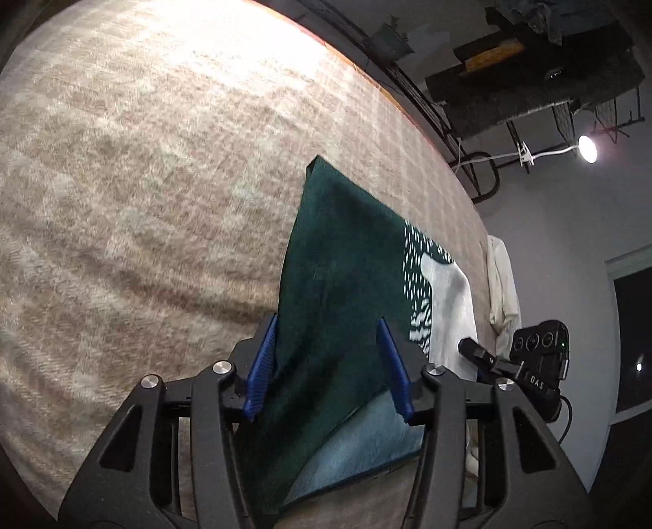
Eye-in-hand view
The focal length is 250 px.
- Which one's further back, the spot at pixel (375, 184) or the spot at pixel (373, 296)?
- the spot at pixel (375, 184)
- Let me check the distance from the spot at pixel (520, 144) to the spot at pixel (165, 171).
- 117.1 centimetres
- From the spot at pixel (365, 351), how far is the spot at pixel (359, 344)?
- 0.7 centimetres
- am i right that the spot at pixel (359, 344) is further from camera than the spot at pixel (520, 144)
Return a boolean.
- false
